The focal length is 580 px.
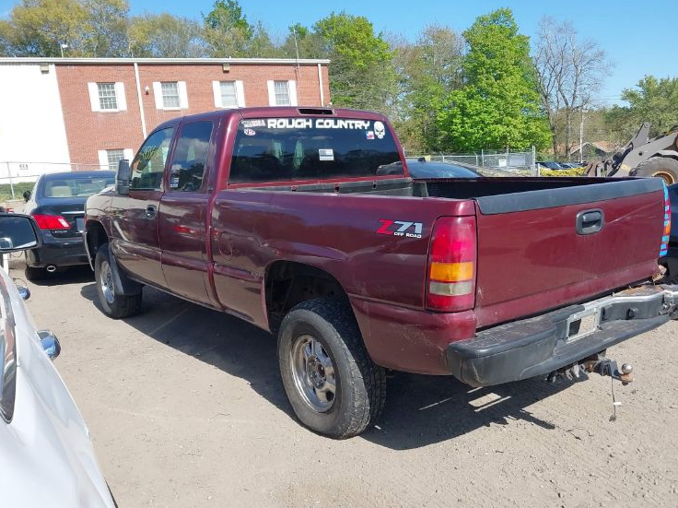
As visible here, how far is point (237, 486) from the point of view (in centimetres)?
328

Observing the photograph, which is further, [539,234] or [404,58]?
[404,58]

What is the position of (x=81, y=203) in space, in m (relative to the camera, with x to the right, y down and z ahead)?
(-3.69, -0.72, 8.41)

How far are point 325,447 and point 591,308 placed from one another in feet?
5.94

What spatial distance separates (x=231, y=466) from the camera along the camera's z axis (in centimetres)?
347

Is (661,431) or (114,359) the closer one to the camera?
(661,431)

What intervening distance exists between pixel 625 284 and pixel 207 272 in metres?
2.98

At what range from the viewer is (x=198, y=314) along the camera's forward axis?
21.8 feet

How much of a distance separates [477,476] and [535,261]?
4.11 ft

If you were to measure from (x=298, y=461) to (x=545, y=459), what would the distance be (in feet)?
4.80

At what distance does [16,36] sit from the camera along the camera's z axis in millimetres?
54800

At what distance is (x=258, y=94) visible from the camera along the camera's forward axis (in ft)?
108

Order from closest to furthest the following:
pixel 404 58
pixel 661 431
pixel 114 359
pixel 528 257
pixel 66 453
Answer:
pixel 66 453, pixel 528 257, pixel 661 431, pixel 114 359, pixel 404 58

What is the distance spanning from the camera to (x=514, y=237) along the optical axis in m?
2.95

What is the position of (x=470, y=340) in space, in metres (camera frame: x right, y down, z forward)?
(0.65, 0.43, 2.86)

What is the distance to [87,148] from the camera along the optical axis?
30.2 m

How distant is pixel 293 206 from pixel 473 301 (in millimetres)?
1335

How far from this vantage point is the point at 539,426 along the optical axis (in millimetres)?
3748

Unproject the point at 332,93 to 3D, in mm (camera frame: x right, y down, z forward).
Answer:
(-598, -14076, 51460)

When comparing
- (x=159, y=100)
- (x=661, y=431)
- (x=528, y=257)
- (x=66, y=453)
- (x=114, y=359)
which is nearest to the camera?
(x=66, y=453)

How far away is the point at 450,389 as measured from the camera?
436 cm

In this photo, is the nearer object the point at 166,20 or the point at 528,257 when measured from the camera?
the point at 528,257

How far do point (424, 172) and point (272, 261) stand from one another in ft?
24.7
